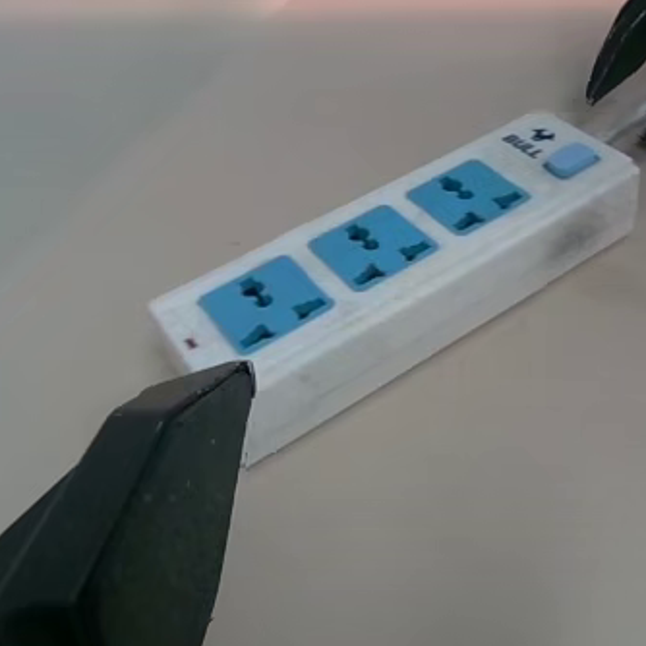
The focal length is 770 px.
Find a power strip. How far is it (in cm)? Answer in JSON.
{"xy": [335, 308], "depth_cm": 24.7}
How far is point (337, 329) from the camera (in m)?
0.24
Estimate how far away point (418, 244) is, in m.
0.27
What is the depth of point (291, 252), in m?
0.27
